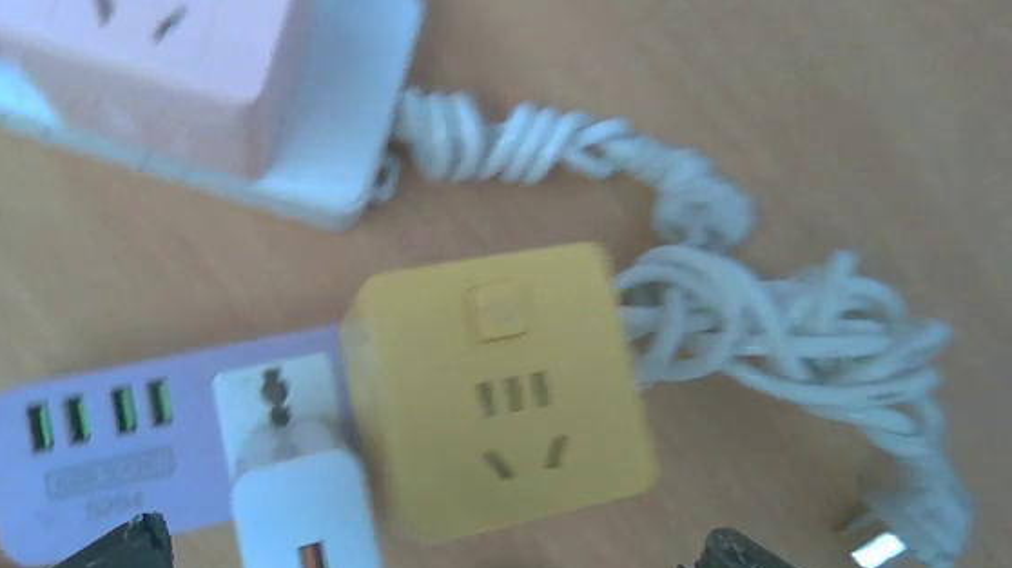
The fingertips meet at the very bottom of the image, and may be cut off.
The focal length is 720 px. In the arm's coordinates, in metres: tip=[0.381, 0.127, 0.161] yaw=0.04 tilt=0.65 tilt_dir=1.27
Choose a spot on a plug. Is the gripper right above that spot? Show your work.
Plug: at (300, 499)
Spot straight below the gripper: (362, 510)
Error right in the image: about -0.013 m
Error up in the image: about 0.003 m
Image right, in the arm's axes = (cos(yaw), sin(yaw)) = (cos(0.04), sin(0.04)) = (0.999, 0.040)
Image up, in the arm's axes = (-sin(yaw), cos(yaw)) = (-0.040, 0.999)
Move = error right * image right + error up * image up = -0.013 * (0.999, 0.040) + 0.003 * (-0.040, 0.999) = (-0.013, 0.002) m
New position = tip + move = (0.381, 0.127) + (-0.013, 0.002) = (0.368, 0.129) m
Length of the move = sqrt((-0.013)^2 + 0.002^2) = 0.013 m
Lined up (within 0.02 m)? 0.013 < 0.02, so yes
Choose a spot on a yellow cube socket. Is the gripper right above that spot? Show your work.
Yellow cube socket: at (497, 400)
Spot straight below the gripper: (362, 510)
Error right in the image: about 0.028 m
Error up in the image: about 0.023 m
Image right, in the arm's axes = (cos(yaw), sin(yaw)) = (cos(0.04), sin(0.04)) = (0.999, 0.040)
Image up, in the arm's axes = (-sin(yaw), cos(yaw)) = (-0.040, 0.999)
Move = error right * image right + error up * image up = 0.028 * (0.999, 0.040) + 0.023 * (-0.040, 0.999) = (0.027, 0.024) m
New position = tip + move = (0.381, 0.127) + (0.027, 0.024) = (0.408, 0.151) m
Length of the move = sqrt(0.027^2 + 0.024^2) = 0.036 m
Lined up (within 0.02 m)? 0.036 >= 0.02, so no
